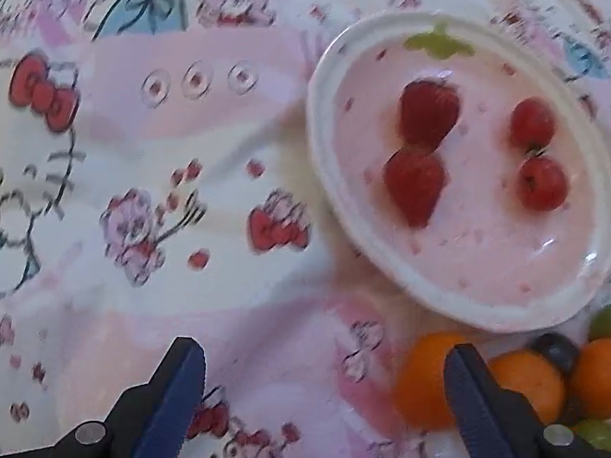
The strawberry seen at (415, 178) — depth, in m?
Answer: ~0.200 m
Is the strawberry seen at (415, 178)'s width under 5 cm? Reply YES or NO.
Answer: YES
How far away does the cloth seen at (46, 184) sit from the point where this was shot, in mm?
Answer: ~172 mm
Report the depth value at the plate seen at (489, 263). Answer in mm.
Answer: ~216 mm
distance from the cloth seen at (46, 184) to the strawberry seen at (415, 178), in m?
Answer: ~0.177 m
